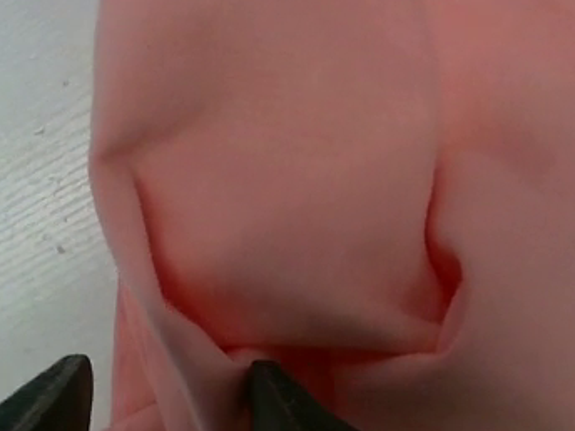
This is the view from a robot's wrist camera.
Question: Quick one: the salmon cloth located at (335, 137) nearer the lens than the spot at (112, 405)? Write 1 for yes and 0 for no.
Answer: 1

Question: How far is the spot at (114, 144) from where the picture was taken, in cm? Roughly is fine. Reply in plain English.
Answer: The spot at (114, 144) has a depth from the camera of 16 centimetres.

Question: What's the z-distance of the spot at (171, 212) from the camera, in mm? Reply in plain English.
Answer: Relative to the camera, the spot at (171, 212) sits at a depth of 161 millimetres.

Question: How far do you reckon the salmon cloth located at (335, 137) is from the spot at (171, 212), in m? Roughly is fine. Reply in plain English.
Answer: In the real scene, the salmon cloth located at (335, 137) and the spot at (171, 212) are separated by 0.05 metres, point to point.

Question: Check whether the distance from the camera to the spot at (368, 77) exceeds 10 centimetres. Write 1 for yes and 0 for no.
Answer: 1

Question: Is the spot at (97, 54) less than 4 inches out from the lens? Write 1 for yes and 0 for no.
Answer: 0

